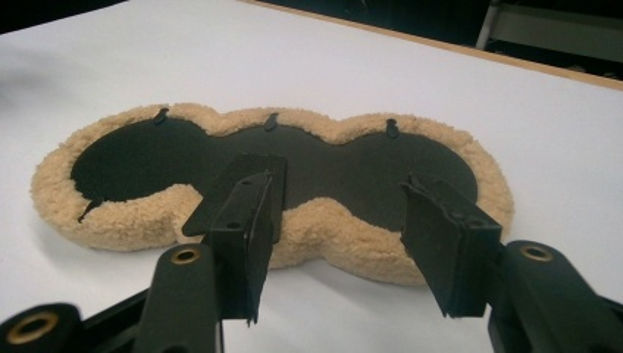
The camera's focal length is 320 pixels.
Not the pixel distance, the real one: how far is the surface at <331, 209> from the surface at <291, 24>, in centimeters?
approx. 38.1 cm
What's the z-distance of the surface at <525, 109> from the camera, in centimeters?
approx. 30.5 cm
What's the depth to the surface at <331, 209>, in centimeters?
approx. 17.5 cm
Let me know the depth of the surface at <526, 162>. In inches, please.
approx. 9.8 in
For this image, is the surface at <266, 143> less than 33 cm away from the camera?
yes
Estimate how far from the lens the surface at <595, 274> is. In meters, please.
approx. 0.181 m
